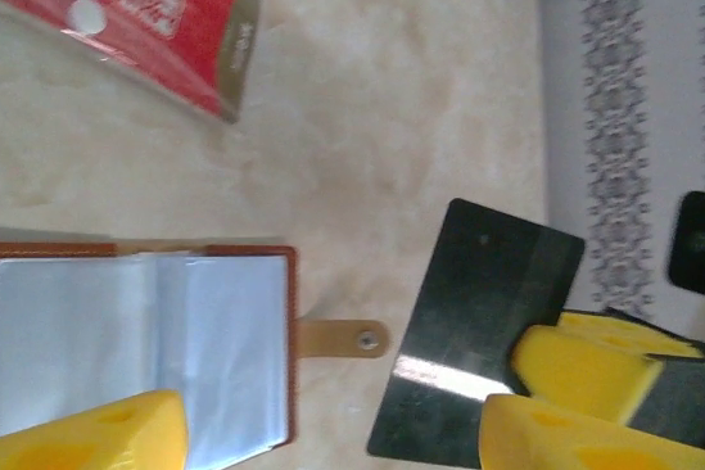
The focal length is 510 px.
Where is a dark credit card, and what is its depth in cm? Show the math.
Location: (501, 270)
Edge pixels: (435, 462), (519, 218)
Size in the image = √((519 - 435)² + (462 - 218)²) = 258 px
Actual size ≈ 8.3 cm
Depth = focal length · actual size / size in the image = 510 · 8.3 / 258 = 16.4 cm
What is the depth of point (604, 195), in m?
0.678
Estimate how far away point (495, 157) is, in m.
0.518
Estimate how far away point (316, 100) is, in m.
0.300
